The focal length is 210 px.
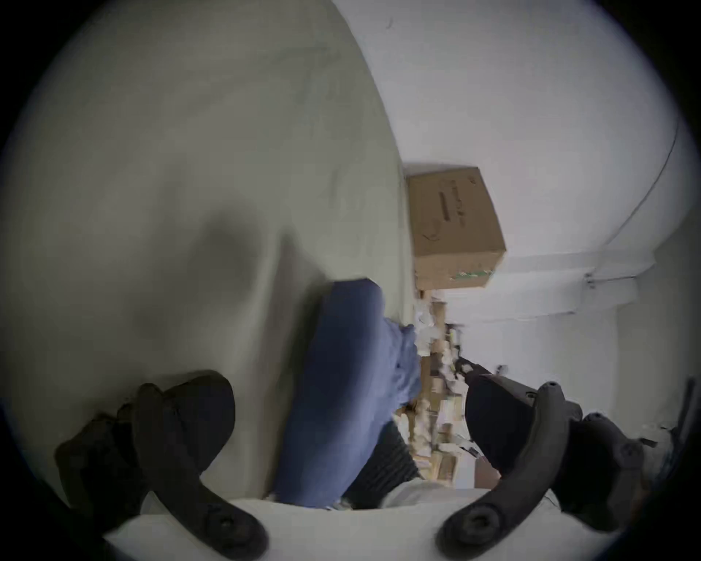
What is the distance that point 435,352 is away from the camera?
187.6 centimetres

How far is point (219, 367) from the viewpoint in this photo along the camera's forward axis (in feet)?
0.263

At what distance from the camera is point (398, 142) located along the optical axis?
0.964 meters

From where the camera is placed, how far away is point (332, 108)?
0.670 feet

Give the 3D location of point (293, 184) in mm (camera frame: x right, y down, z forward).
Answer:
(-42, -72, 140)

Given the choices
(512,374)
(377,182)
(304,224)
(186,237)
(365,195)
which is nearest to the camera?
(186,237)

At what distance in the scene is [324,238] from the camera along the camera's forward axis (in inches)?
7.21

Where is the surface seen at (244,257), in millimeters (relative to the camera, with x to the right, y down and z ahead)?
(-56, -13, 100)

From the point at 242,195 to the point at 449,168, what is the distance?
1.358 m

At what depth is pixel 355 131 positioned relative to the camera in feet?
0.911

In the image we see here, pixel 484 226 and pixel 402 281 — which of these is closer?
pixel 402 281

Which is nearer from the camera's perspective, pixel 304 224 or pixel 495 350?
pixel 304 224

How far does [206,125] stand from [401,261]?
1.969ft

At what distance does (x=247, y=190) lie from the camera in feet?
0.328

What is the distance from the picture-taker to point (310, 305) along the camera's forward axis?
15.8 cm

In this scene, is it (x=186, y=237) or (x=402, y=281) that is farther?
(x=402, y=281)

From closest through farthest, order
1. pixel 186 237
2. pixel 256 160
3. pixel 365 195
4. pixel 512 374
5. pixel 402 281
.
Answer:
pixel 186 237, pixel 256 160, pixel 365 195, pixel 402 281, pixel 512 374

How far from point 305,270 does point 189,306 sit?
0.093 m

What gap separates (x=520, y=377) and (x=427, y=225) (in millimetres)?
3214

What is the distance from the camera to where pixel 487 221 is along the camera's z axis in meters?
0.893

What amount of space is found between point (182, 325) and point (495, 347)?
3692mm

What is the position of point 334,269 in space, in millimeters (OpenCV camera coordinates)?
(-16, -12, 200)

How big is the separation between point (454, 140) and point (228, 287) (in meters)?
1.275
